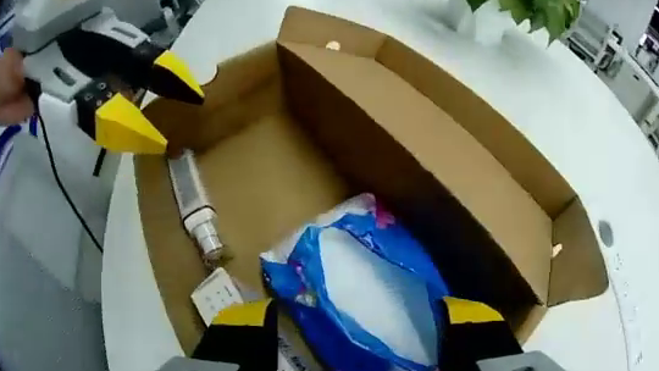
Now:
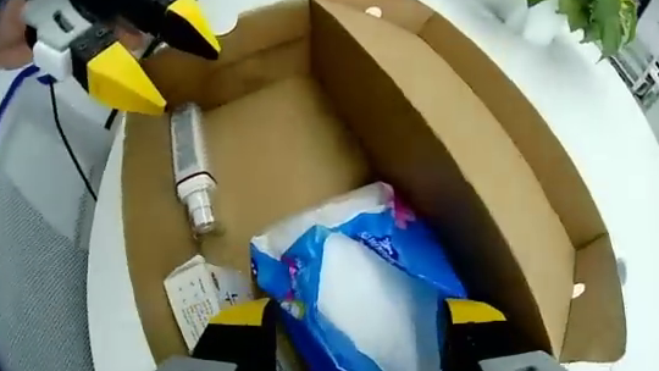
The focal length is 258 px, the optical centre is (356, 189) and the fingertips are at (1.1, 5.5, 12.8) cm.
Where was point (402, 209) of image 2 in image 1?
[383, 213]
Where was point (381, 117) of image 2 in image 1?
[354, 138]
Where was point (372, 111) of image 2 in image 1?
[346, 134]
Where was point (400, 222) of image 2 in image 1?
[382, 224]
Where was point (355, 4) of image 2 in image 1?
[317, 42]
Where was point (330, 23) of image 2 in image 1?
[298, 64]
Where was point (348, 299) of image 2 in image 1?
[349, 285]
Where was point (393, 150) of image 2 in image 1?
[368, 165]
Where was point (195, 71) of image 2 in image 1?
[186, 117]
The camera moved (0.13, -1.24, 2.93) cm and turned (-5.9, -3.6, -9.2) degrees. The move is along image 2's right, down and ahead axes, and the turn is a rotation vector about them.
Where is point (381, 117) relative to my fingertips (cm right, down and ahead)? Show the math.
In image 1: (354, 138)
Lens distortion: small
Without the rotation = (354, 138) rotated by (5.9, 3.6, 9.2) degrees = (381, 111)
Disparity in y = 111 - 117 = -6 px, too small to triangulate
Depth by eye ~ 15.1 cm
Right of the camera = (x - centre x) * depth / focal length = (381 - 356) * 15.1 / 258 = 1.5 cm
Down from the camera = (y - centre y) * depth / focal length = (117 - 189) * 15.1 / 258 = -4.2 cm
Offset = (right, down, depth) - fingertips = (1.5, -4.2, 15.1) - (1.1, 5.5, 12.8) = (0.4, -9.7, 2.3) cm
Is that point where the fingertips would close? no
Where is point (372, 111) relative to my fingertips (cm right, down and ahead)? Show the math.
In image 1: (346, 134)
Lens distortion: small
Without the rotation = (346, 134) rotated by (5.9, 3.6, 9.2) degrees = (373, 106)
Disparity in y = 106 - 111 = -5 px, too small to triangulate
Depth by eye ~ 15.8 cm
Right of the camera = (x - centre x) * depth / focal length = (372 - 356) * 15.8 / 258 = 1.0 cm
Down from the camera = (y - centre y) * depth / focal length = (111 - 189) * 15.8 / 258 = -4.8 cm
Offset = (right, down, depth) - fingertips = (1.0, -4.8, 15.8) - (1.1, 5.5, 12.8) = (-0.1, -10.3, 3.0) cm
Is that point where the fingertips would close? no
